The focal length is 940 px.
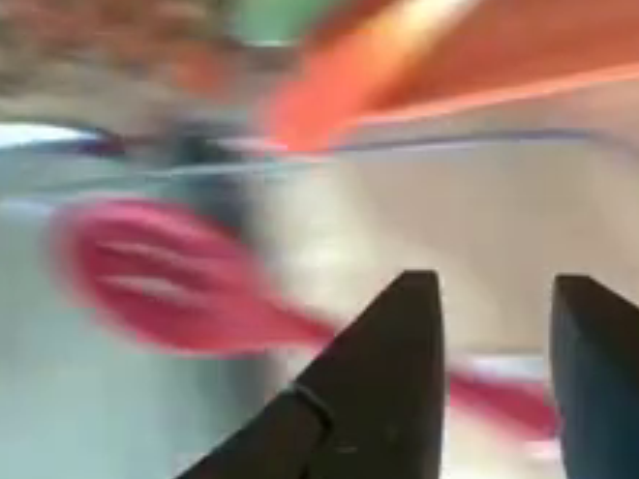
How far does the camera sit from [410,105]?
255 millimetres

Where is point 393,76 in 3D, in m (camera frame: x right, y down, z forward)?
(0.022, -0.046, 0.264)

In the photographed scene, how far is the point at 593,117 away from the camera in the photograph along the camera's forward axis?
0.307 m

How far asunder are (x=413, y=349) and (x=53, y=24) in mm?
182

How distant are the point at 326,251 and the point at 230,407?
0.322 feet

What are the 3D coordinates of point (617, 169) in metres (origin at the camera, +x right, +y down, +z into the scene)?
(0.100, -0.023, 0.306)

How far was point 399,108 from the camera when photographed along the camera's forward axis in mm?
257

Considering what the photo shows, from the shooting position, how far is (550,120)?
31.7 cm

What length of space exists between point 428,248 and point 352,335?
279mm

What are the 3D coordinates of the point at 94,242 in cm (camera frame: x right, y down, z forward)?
(-7.8, 0.0, 34.3)

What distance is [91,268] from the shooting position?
341mm

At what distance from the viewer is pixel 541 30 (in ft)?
0.997

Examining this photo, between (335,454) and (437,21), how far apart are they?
208mm

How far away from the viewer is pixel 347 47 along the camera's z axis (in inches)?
10.48

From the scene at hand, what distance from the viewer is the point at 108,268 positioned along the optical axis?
34.0cm

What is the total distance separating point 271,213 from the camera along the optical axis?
416 millimetres
